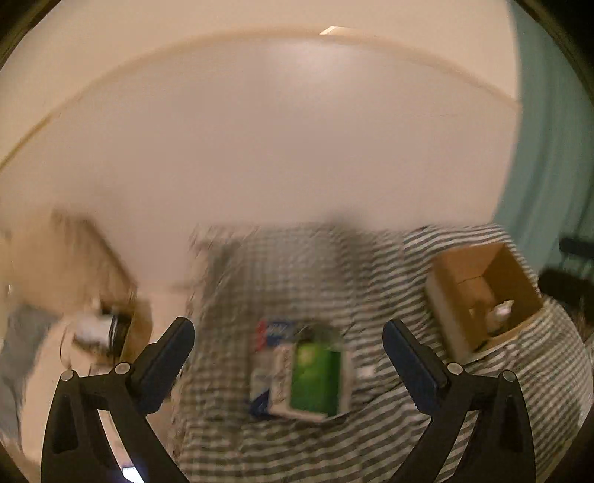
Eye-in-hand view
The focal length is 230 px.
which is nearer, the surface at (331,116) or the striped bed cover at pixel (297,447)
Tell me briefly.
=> the striped bed cover at pixel (297,447)
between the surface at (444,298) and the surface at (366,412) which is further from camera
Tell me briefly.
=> the surface at (444,298)
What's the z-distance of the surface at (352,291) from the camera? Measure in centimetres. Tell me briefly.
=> 40.9 cm from the camera.
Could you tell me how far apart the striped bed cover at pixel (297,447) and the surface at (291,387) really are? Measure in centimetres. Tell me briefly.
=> Looks like 7.9 cm.
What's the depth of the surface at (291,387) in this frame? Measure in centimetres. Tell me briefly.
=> Looks like 22.0 cm.
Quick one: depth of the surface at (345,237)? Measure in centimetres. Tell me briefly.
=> Looks like 47.8 cm.
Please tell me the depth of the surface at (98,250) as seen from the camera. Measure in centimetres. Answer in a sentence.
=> I'd estimate 42.0 cm.
